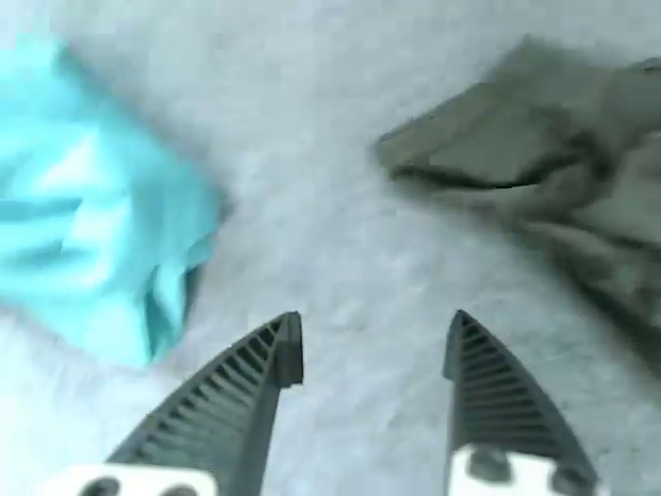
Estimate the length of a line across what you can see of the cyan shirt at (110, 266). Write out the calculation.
Physical span ≈ 14.5 cm
Edge pixels: (110, 95), (110, 362)
Apparent span = 362 - 95 = 267 px
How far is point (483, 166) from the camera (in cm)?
26.4
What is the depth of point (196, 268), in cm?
27.6
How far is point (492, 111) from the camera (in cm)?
26.4
